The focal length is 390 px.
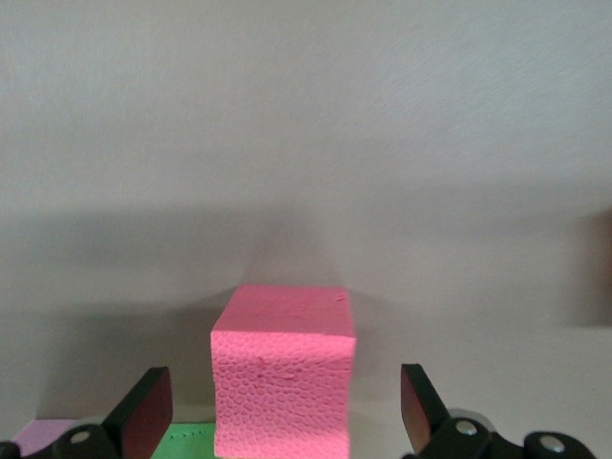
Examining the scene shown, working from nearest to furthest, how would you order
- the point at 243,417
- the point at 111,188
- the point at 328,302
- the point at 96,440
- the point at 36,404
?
the point at 96,440 → the point at 243,417 → the point at 328,302 → the point at 111,188 → the point at 36,404

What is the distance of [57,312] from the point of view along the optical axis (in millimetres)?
224

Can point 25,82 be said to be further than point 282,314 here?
Yes

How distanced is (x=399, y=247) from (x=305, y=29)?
0.123 meters

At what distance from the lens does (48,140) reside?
0.208 metres

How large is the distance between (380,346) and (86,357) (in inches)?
6.75

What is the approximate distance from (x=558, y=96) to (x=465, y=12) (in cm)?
6.5

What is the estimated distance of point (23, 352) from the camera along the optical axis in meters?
0.229

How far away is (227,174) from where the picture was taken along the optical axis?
20.9 cm

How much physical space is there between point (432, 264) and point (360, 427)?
108mm

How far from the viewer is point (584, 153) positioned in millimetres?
202

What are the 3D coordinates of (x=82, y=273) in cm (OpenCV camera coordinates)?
(-12.6, 2.5, 22.0)

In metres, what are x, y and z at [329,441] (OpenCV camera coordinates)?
(0.009, 0.082, 0.151)

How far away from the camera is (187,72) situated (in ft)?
0.656

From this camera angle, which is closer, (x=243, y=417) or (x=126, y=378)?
(x=243, y=417)

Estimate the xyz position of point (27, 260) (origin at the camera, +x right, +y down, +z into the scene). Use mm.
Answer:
(-156, 17, 219)

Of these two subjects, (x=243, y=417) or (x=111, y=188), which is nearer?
(x=243, y=417)

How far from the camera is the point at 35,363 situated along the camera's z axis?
230 millimetres

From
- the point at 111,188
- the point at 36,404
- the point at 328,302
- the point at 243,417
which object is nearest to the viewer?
the point at 243,417

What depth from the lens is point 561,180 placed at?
0.674 feet

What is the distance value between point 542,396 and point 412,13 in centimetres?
22.7

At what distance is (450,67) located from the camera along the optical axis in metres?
0.197

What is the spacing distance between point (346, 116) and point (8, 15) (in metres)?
0.177
